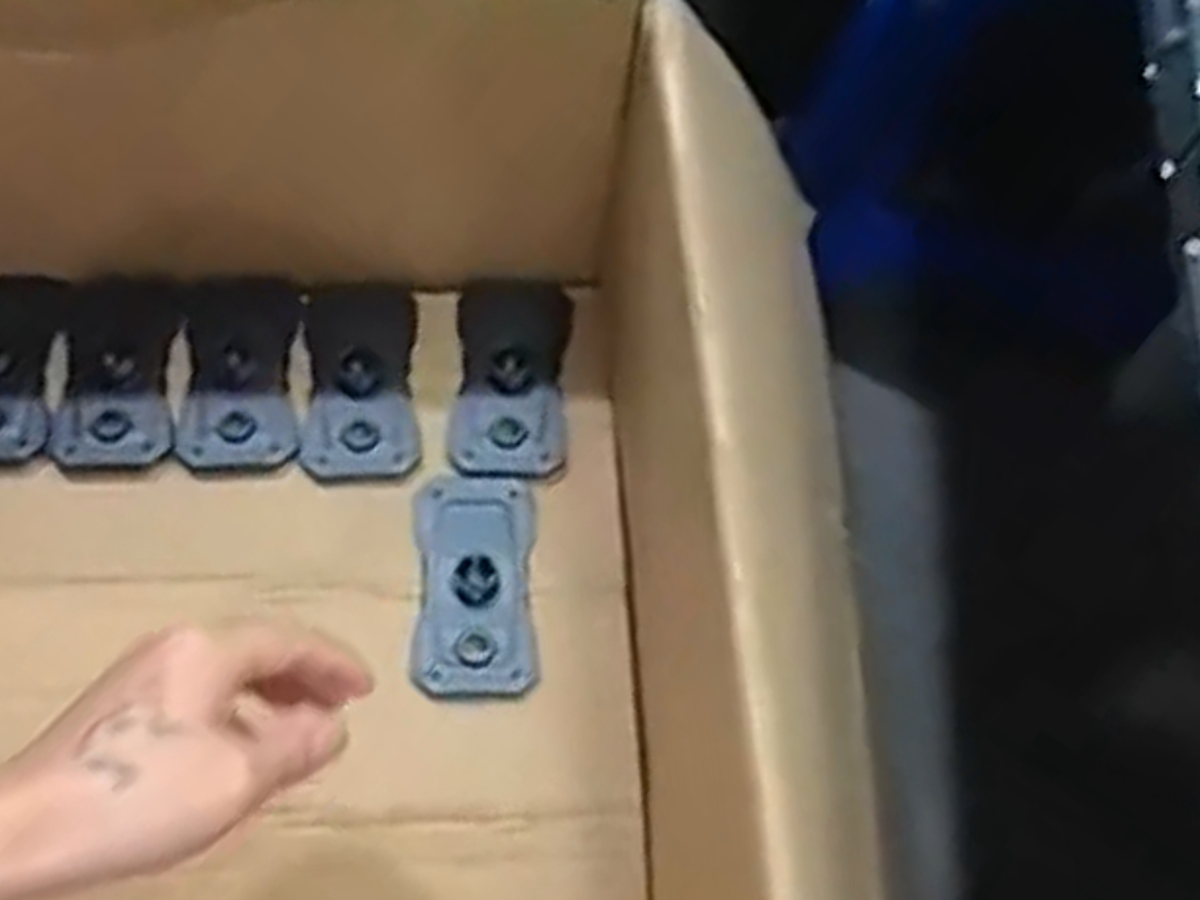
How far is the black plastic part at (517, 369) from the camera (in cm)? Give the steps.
Opposite edges: (513, 282), (506, 477)
True size ~ 10.1 cm
Size in the image = sqrt((513 - 506)**2 + (477 - 282)**2) = 195 px
Focal length ~ 1380 px
Depth = focal length * true size / size in the image = 1380 * 10.1 / 195 = 71.5 cm
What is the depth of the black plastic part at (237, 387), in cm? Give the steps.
Opposite edges: (242, 280), (236, 470)
True size ~ 9.9 cm
Size in the image = sqrt((242 - 236)**2 + (470 - 280)**2) = 190 px
Depth = focal length * true size / size in the image = 1380 * 9.9 / 190 = 71.9 cm
